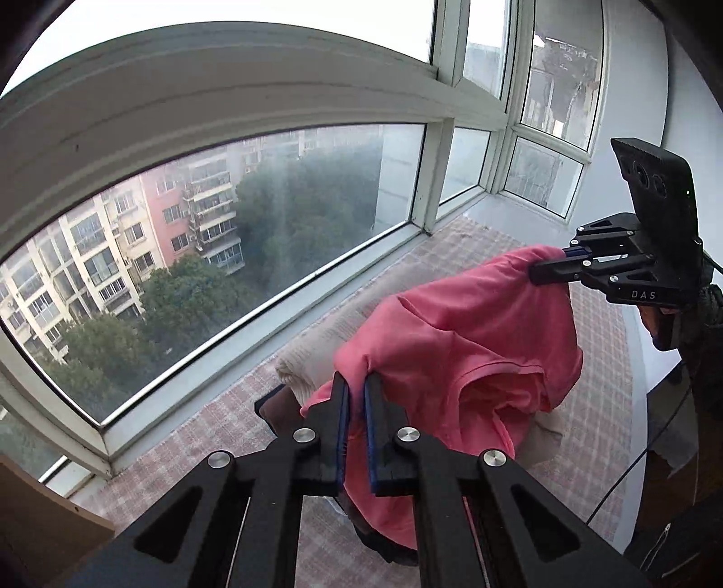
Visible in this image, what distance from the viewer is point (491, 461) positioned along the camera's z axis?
0.069 metres

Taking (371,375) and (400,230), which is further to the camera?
(400,230)

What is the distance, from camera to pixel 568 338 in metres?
0.211

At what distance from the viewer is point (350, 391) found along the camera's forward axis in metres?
0.129

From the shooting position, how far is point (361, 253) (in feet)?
1.970

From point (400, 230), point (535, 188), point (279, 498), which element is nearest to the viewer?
point (279, 498)

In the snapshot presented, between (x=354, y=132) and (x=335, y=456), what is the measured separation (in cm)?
46.7

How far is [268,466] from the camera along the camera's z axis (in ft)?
0.233

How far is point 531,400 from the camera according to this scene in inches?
7.79

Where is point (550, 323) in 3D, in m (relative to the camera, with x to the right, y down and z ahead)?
(0.182, 0.017, 0.216)

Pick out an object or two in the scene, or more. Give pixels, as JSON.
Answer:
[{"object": "wooden panel", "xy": [40, 516]}, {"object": "pink garment", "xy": [465, 344]}]

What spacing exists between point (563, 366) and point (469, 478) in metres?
0.221

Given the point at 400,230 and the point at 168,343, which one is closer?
the point at 168,343

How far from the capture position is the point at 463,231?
0.765 metres

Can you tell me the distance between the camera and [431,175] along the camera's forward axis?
607mm

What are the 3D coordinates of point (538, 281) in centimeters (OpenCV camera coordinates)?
(16.3, -2.1, 21.1)

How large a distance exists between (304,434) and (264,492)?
2.9 centimetres

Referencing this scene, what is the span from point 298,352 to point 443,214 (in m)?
0.723
